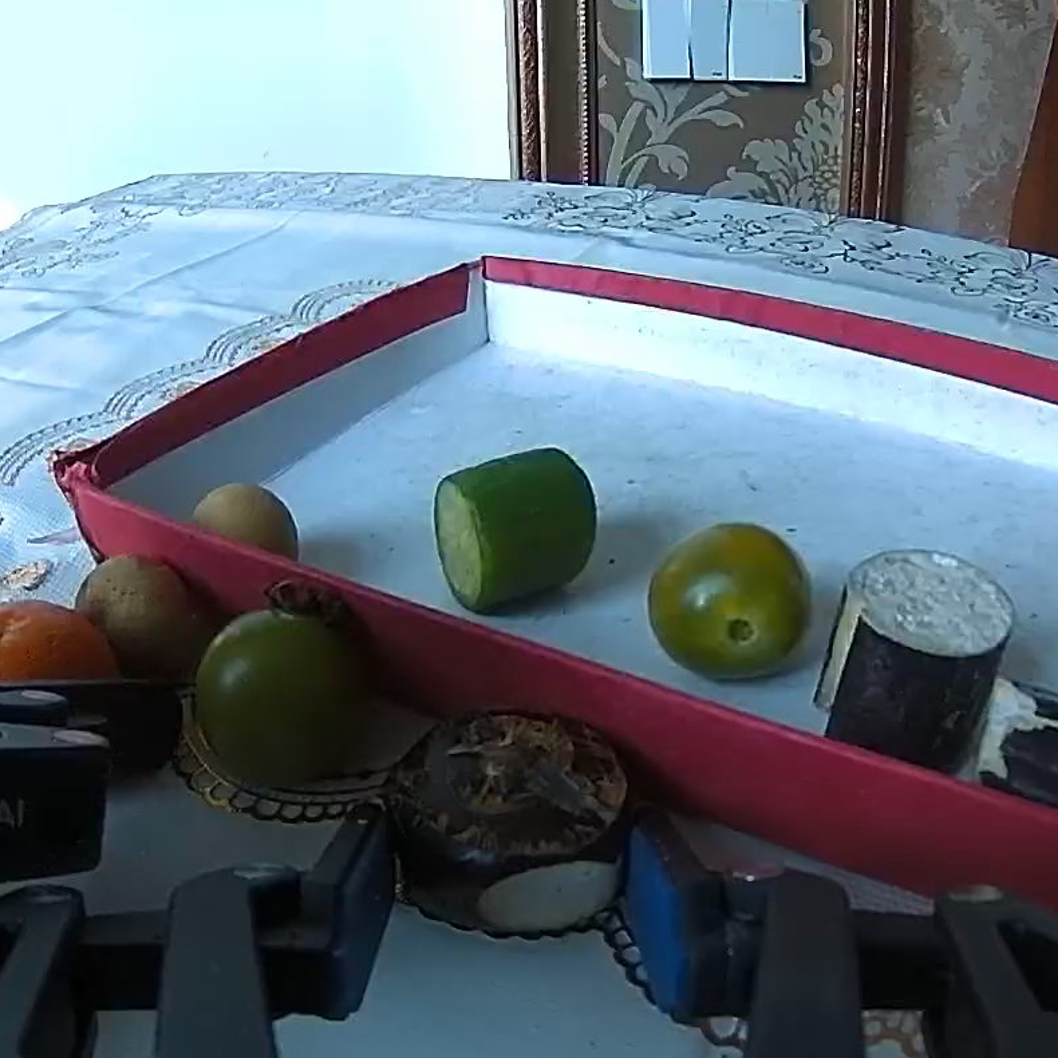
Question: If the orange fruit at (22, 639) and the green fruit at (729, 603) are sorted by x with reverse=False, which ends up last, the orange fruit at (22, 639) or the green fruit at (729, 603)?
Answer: The green fruit

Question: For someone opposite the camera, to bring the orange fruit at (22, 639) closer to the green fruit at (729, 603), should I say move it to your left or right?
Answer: Left

